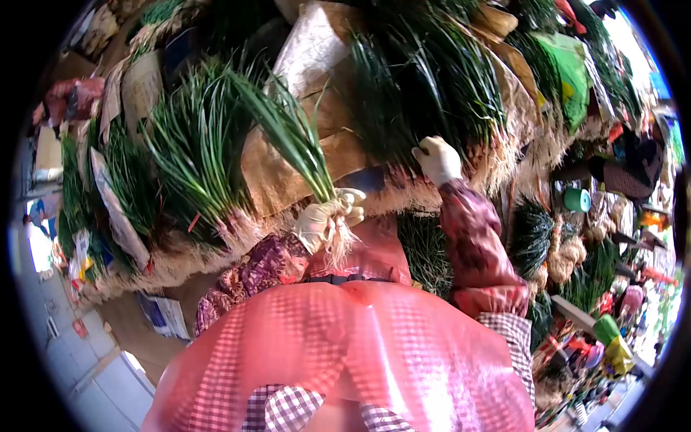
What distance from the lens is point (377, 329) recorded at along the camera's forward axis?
7.04 inches

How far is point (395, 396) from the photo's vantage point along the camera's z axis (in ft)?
0.425

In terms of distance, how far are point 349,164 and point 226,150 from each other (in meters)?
0.289

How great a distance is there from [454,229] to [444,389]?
0.879 ft

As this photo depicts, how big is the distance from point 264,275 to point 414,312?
232 mm

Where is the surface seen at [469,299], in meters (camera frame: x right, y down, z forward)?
(0.173, 0.126, 0.280)

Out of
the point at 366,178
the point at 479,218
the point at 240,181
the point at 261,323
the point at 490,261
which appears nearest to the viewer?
the point at 261,323

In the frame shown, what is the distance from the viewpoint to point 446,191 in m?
0.379

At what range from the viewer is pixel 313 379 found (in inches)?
5.35

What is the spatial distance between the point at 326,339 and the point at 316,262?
251mm

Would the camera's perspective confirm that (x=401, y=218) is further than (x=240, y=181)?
Yes

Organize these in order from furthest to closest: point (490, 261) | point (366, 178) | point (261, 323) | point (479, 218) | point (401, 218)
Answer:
point (401, 218) → point (366, 178) → point (479, 218) → point (490, 261) → point (261, 323)

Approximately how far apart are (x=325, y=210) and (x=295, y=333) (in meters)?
0.206

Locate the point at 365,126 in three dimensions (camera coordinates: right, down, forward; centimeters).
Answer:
(3.1, -21.4, 50.4)

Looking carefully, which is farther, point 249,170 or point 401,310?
point 249,170

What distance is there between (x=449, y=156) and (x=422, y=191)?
0.151 metres

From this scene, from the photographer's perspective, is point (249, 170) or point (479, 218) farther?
point (249, 170)

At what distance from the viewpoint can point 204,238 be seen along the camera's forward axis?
22.94 inches

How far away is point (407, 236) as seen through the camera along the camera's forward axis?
44.89 inches

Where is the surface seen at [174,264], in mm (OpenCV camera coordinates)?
(-727, 202, 660)

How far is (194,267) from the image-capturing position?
2.502 feet

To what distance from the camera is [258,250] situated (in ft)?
1.121

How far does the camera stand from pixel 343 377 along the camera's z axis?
0.471ft
